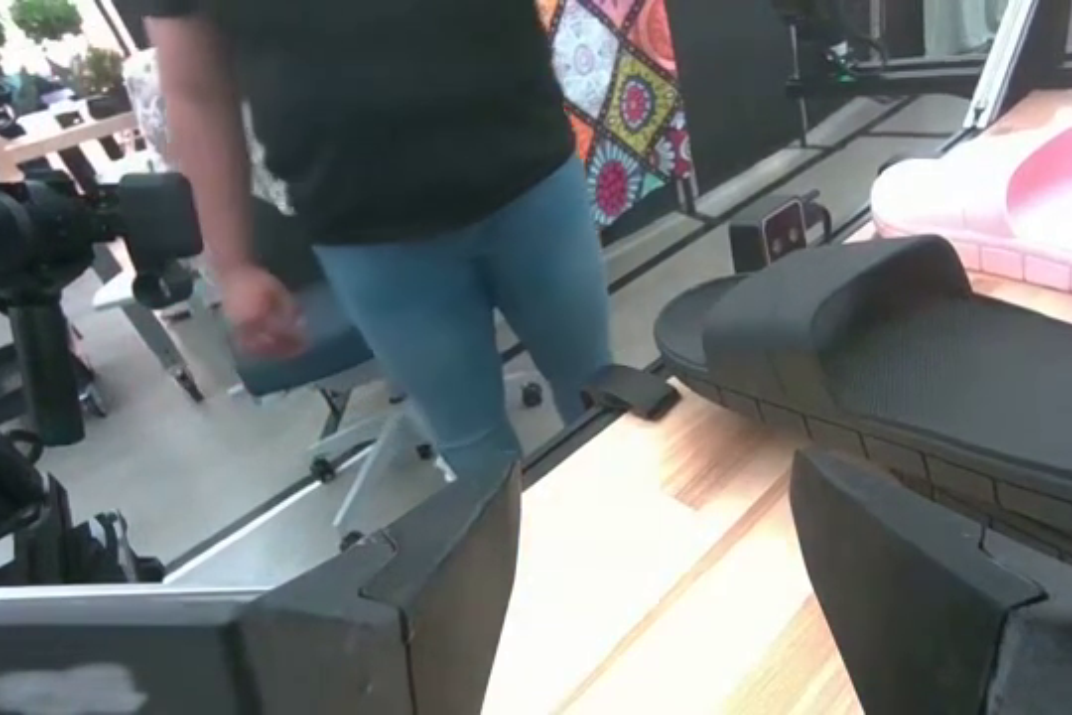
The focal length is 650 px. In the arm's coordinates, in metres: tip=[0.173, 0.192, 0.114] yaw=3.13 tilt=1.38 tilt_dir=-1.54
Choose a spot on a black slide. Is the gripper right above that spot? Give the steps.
Black slide: at (1053, 424)
Where the gripper would land: below the image
Gap right in the image ≈ 0.123 m
Gap up in the image ≈ 0.083 m
Image right, in the arm's axes = (cos(yaw), sin(yaw)) = (cos(3.13), sin(3.13)) = (-1.000, 0.012)
Image up, in the arm's axes = (-sin(yaw), cos(yaw)) = (-0.012, -1.000)
Move = gap right · image right + gap up · image up = 0.123 · (-1.000, 0.012) + 0.083 · (-0.012, -1.000) = (-0.124, -0.082) m
Target = tip + move = (0.173, 0.192) + (-0.124, -0.082) = (0.049, 0.110) m
Distance to move = √((-0.124)² + (-0.082)²) = 0.149 m
Lined up (within 0.02 m)? 0.149 ≥ 0.02, so no
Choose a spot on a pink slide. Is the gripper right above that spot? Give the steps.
Pink slide: at (1053, 227)
Where the gripper would land: below the image
Gap right in the image ≈ 0.234 m
Gap up in the image ≈ 0.271 m
Image right, in the arm's axes = (cos(yaw), sin(yaw)) = (cos(3.13), sin(3.13)) = (-1.000, 0.012)
Image up, in the arm's axes = (-sin(yaw), cos(yaw)) = (-0.012, -1.000)
Move = gap right · image right + gap up · image up = 0.234 · (-1.000, 0.012) + 0.271 · (-0.012, -1.000) = (-0.237, -0.268) m
Target = tip + move = (0.173, 0.192) + (-0.237, -0.268) = (-0.064, -0.076) m
Distance to move = √((-0.237)² + (-0.268)²) = 0.358 m
Lined up (within 0.02 m)? 0.358 ≥ 0.02, so no
